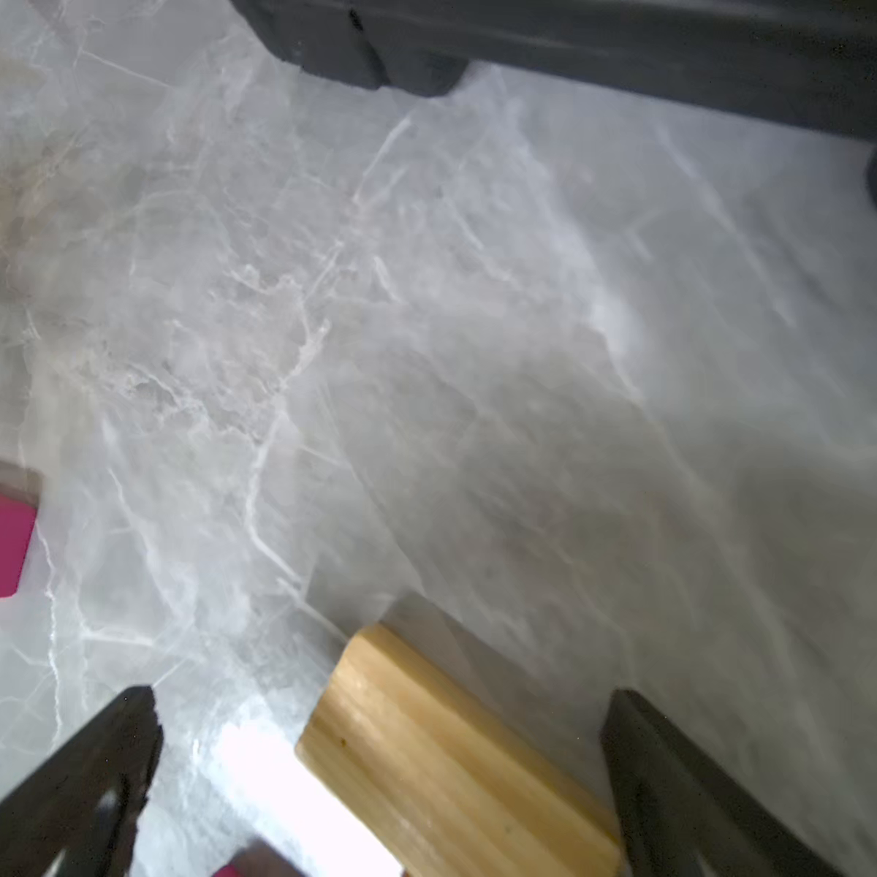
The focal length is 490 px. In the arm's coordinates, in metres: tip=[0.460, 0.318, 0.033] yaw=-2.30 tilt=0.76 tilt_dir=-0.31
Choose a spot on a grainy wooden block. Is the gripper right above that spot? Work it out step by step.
Grainy wooden block: at (444, 776)
Spot straight below the gripper: (394, 710)
Gap right in the picture ≈ 0.010 m
Gap up in the picture ≈ -0.010 m
Picture right, in the arm's axes = (cos(yaw), sin(yaw)) = (cos(-2.30), sin(-2.30)) = (-0.666, -0.746)
Picture up, in the arm's axes = (-sin(yaw), cos(yaw)) = (0.746, -0.666)
Move = gap right × picture right + gap up × picture up = 0.010 × (-0.666, -0.746) + (-0.010) × (0.746, -0.666) = (-0.014, -0.001) m
Target = tip + move = (0.460, 0.318) + (-0.014, -0.001) = (0.446, 0.317) m
Length of the move = √((-0.014)² + (-0.001)²) = 0.014 m
Lined up (within 0.02 m)? 0.014 < 0.02, so yes
